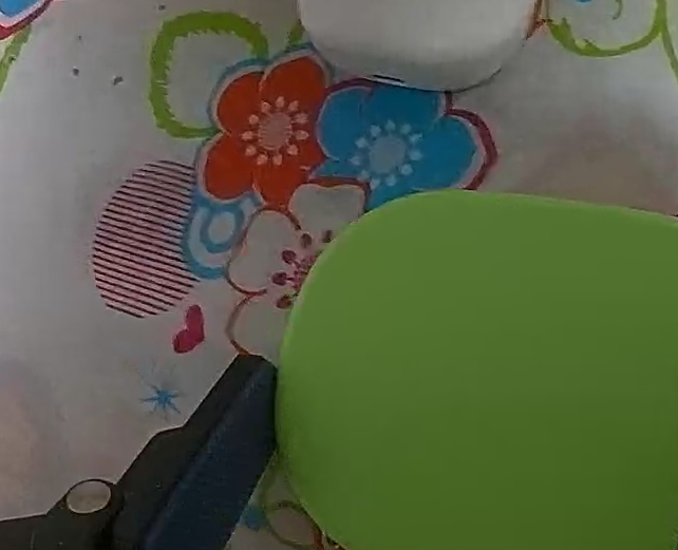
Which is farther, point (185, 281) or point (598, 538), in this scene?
point (185, 281)

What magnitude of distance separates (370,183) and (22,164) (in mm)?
102

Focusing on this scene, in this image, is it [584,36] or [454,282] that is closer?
[454,282]

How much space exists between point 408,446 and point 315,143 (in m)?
0.070

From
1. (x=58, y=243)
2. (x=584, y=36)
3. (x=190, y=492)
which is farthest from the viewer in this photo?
(x=58, y=243)

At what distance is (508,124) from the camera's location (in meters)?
0.131

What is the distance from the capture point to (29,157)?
0.166m

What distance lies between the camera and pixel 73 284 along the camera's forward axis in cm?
14.8

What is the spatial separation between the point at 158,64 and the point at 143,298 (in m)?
0.063

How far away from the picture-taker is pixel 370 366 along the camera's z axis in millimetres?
111

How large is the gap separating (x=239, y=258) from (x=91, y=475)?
0.060 meters

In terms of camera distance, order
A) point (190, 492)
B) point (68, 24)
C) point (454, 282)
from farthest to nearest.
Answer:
point (68, 24) > point (454, 282) > point (190, 492)

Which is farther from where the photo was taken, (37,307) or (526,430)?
(37,307)

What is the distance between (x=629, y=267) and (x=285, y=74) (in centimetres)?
9.2

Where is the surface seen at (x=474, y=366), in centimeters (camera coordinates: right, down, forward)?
(2.2, 1.5, 10.6)

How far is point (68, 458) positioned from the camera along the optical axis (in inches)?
5.34

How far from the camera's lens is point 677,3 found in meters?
0.129

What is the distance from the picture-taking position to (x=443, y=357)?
10.8cm

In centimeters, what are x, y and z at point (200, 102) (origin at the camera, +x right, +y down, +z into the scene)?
(-3.6, -4.0, 15.5)

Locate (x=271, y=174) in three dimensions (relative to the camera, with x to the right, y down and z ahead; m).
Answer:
(-0.015, -0.022, 0.143)

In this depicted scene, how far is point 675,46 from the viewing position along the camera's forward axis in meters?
0.126

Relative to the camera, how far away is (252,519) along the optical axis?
12.1 cm

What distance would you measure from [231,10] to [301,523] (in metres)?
0.125
